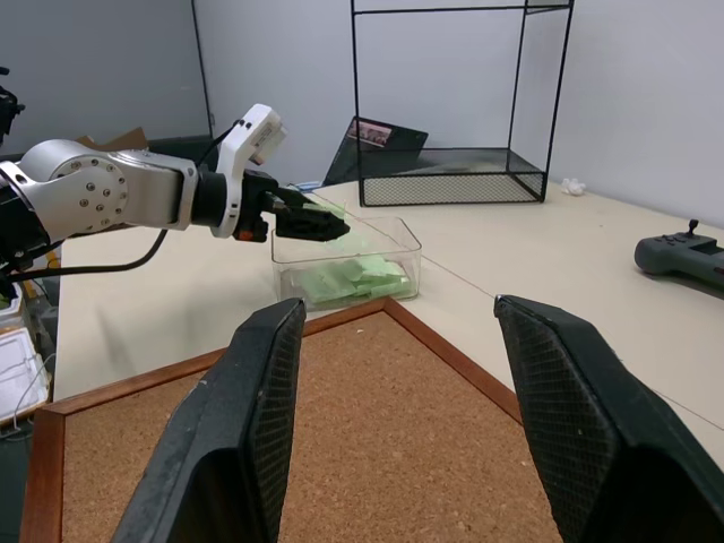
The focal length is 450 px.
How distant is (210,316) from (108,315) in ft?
0.339

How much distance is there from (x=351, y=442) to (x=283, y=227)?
20.2 centimetres

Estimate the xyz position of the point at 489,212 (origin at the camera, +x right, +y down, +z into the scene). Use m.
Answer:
(0.197, -0.088, 0.660)

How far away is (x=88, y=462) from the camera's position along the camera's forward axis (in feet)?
0.862

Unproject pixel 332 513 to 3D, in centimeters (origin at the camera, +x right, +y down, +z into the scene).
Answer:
(-1.3, 12.6, 23.1)

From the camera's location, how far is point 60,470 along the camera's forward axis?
25.7 cm

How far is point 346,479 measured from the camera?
249 mm

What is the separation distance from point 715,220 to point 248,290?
0.613 m

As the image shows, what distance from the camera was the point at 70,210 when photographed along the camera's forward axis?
0.973 ft

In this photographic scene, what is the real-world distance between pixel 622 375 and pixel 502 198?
0.681m

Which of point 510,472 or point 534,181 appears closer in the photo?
point 510,472

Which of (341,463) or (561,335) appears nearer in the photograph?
(561,335)

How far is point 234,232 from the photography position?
0.384m

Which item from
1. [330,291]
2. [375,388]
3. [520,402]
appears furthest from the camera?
[330,291]

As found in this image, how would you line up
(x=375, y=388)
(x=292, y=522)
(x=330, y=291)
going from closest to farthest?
(x=292, y=522)
(x=375, y=388)
(x=330, y=291)

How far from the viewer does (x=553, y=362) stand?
0.073m

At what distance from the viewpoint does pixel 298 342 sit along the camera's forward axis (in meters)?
0.090

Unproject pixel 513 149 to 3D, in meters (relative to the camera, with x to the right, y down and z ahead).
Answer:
(0.294, -0.227, 0.832)

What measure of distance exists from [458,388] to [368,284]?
0.503 ft

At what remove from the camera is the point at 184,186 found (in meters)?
0.343

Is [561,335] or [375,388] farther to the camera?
[375,388]

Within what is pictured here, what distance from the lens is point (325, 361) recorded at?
34.7cm

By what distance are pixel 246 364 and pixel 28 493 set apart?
262mm
